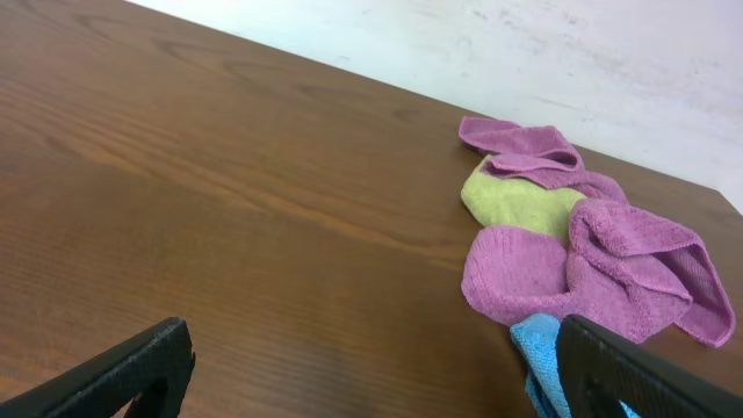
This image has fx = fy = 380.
what's the side-to-side gap from the fingers to the blue cloth at (532,332)
Answer in cm.
Right: 10.6 cm.
Which way, and how far, should the hand shift sideways to be centered on the lime-green cloth at (512,202) (cm)?
Right: 14.4 cm.
Should the TCP slide left or right to align with the violet-purple cloth at (630,278)?
Right.
Tell me how much farther the gripper must advance to line up with the lime-green cloth at (512,202). Answer in cm.
Approximately 27.6 cm.
From the fingertips, how far forward (along the gripper axis) is the violet-purple cloth at (630,278) (cm)?
Approximately 18.9 cm.
